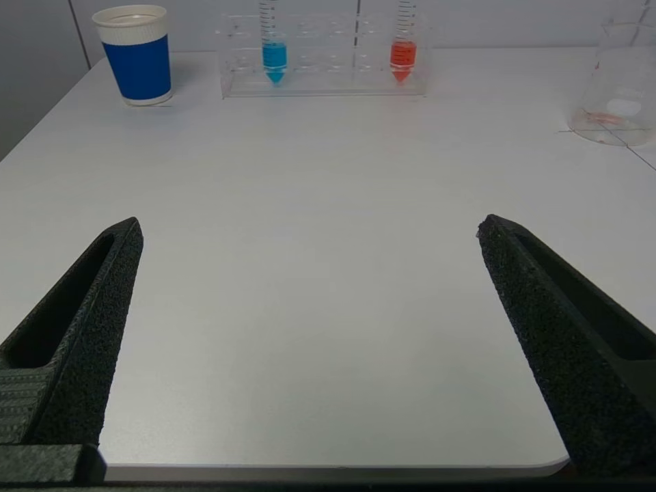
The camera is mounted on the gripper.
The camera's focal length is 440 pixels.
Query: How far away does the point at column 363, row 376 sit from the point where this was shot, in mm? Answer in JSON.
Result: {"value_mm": 244}
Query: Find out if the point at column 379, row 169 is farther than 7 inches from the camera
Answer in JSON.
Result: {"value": true}
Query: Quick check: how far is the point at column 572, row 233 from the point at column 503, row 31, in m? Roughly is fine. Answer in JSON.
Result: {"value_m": 0.44}
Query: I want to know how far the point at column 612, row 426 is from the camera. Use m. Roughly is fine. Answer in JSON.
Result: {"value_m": 0.08}
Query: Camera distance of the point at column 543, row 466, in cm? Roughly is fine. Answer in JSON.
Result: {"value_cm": 22}
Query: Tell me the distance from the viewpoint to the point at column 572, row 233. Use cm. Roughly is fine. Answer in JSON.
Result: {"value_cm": 35}
